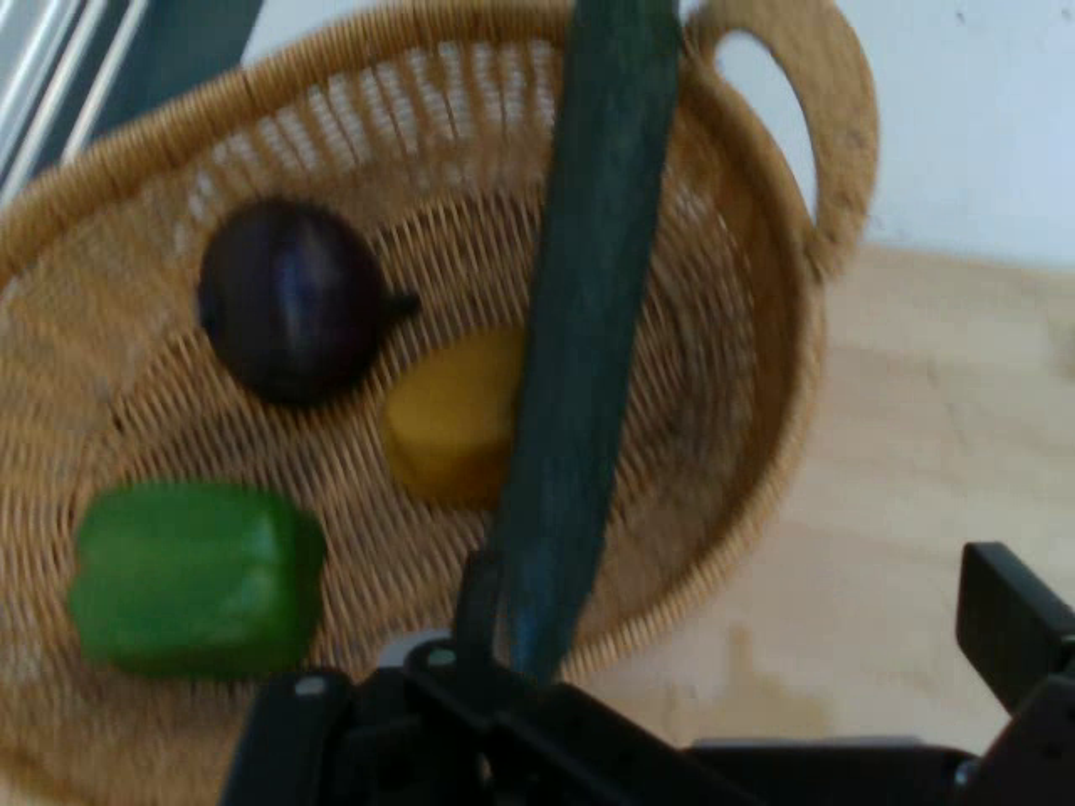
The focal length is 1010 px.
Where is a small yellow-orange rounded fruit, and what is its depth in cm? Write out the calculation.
Location: (450, 422)
Edge pixels: (433, 504), (460, 337)
Apparent size = √((460 − 433)² + (504 − 337)²) = 169 px
Physical size ≈ 6.5 cm
Distance = focal length × physical size ÷ apparent size = 1010 × 6.5 ÷ 169 = 38.8 cm
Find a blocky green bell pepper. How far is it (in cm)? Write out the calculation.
Location: (194, 580)
Edge pixels: (76, 573), (320, 588)
Apparent size = √((320 − 76)² + (588 − 573)²) = 244 px
Physical size ≈ 8.5 cm
Distance = focal length × physical size ÷ apparent size = 1010 × 8.5 ÷ 244 = 35.2 cm
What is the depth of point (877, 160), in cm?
31.1
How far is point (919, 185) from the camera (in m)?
0.43
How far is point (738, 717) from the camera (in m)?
0.38
